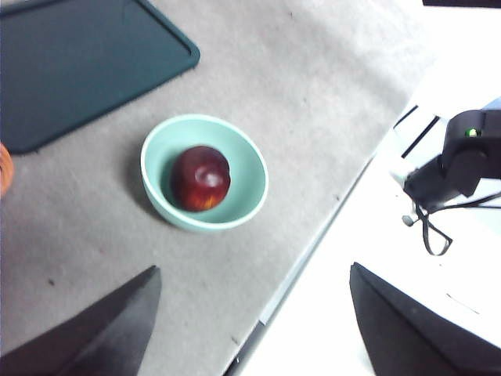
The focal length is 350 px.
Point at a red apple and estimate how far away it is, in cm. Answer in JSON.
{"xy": [200, 170], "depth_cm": 32.2}
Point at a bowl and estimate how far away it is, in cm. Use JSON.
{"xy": [183, 132], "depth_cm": 36.1}
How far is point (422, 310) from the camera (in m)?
0.088
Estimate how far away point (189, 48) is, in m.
0.463
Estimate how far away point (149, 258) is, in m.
0.322
